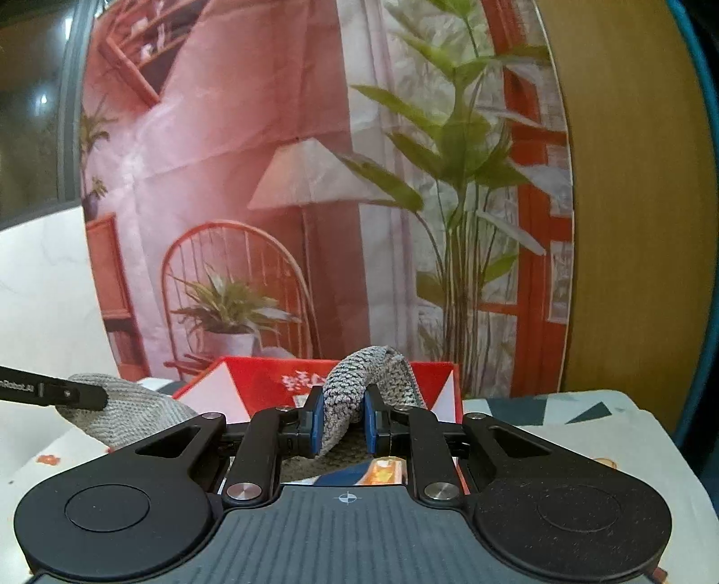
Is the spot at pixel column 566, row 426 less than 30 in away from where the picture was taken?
Yes.
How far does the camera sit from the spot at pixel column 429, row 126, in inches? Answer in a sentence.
Measured from the camera, the spot at pixel column 429, row 126 is 19.5 in away.
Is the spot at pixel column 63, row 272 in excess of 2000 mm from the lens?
No.
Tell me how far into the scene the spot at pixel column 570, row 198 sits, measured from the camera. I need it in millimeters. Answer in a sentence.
The distance from the camera to the spot at pixel column 570, row 198 is 463 mm.
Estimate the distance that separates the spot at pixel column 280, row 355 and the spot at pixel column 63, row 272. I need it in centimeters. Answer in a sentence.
As the crow flies, the spot at pixel column 280, row 355 to the spot at pixel column 63, row 272 is 90.2 cm.
